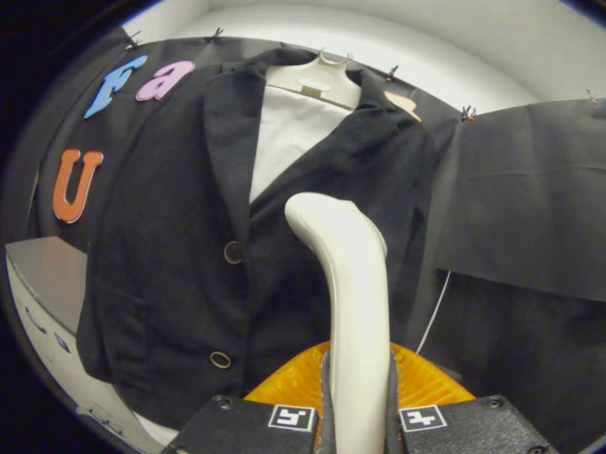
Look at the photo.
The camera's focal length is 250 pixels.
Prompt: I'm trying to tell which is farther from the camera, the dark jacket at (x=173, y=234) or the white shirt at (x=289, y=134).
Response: Of the dark jacket at (x=173, y=234) and the white shirt at (x=289, y=134), the more remote from the camera is the white shirt.

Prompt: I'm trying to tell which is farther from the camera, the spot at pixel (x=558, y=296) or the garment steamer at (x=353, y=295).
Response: Of the spot at pixel (x=558, y=296) and the garment steamer at (x=353, y=295), the more remote from the camera is the spot at pixel (x=558, y=296).

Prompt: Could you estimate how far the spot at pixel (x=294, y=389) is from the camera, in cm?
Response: In camera coordinates, the spot at pixel (x=294, y=389) has a depth of 8.2 centimetres.

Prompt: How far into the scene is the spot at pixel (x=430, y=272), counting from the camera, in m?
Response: From the viewpoint of this photo, the spot at pixel (x=430, y=272) is 0.710 metres away.

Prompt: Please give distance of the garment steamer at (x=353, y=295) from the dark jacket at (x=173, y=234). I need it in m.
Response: Taking depth into account, the garment steamer at (x=353, y=295) and the dark jacket at (x=173, y=234) are 0.175 metres apart.

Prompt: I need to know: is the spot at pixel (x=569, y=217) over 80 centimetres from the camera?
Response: no

